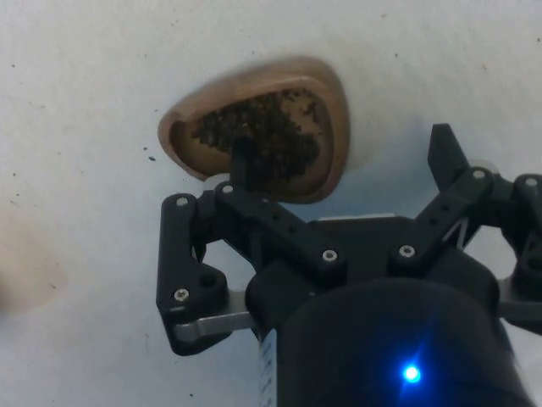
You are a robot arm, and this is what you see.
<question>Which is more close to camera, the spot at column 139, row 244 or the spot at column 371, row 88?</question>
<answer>the spot at column 371, row 88</answer>
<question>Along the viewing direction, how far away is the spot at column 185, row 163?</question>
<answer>273 mm</answer>
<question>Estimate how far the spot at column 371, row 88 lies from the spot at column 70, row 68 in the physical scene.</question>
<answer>151 mm</answer>
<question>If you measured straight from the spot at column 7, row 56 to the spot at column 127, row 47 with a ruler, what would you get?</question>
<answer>63 mm</answer>
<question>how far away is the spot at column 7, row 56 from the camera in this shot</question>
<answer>261 mm</answer>
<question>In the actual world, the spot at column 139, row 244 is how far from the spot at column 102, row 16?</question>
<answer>144 mm</answer>
